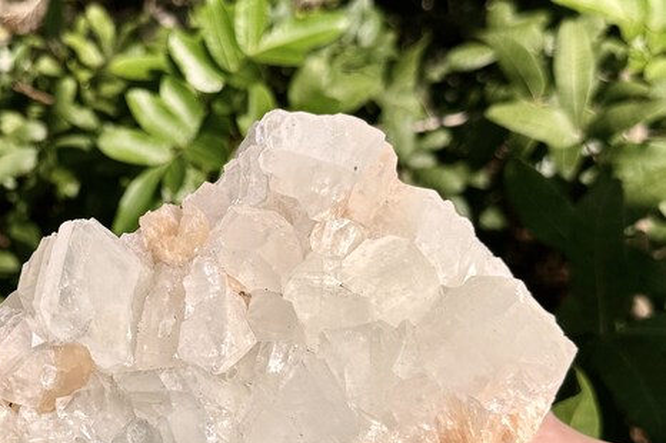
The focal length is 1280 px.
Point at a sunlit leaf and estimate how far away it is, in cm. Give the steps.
Pixel: (575, 69)
Opposite edges: (572, 20), (578, 126)
Size in pixels = √((578 - 572)² + (126 - 20)²) = 106 px
Real size ≈ 3.8 cm
Depth = focal length · real size / size in pixels = 1280 · 3.8 / 106 = 45.9 cm
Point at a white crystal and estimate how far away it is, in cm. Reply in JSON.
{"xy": [267, 346], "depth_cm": 37.5}
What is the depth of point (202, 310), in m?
0.372
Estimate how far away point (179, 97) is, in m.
0.438
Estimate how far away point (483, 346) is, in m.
0.372
